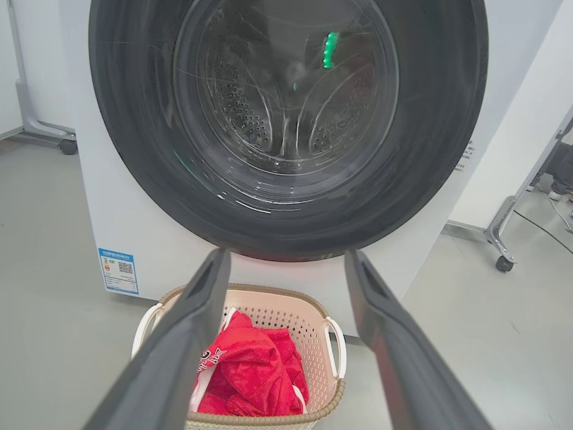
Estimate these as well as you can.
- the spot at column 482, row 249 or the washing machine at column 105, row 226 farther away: the spot at column 482, row 249
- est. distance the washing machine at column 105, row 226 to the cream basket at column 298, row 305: 338 mm
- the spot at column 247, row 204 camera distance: 428 mm
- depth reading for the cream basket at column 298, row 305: 490 mm
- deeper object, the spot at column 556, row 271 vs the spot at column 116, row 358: the spot at column 556, row 271
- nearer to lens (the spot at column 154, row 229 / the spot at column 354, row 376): the spot at column 154, row 229
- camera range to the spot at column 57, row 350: 445 mm
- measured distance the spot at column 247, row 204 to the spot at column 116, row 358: 328 mm
